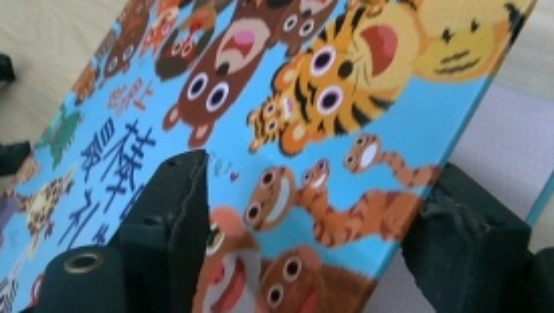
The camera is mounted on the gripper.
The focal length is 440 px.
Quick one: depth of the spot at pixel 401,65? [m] I'd estimate 0.091 meters.
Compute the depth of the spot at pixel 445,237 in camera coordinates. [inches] About 3.0 inches.
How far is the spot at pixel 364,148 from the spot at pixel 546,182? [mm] It's about 109 millimeters.
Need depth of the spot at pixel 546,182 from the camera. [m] Its depth is about 0.161 meters.
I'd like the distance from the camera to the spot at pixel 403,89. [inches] About 3.5 inches.
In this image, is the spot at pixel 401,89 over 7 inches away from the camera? No.
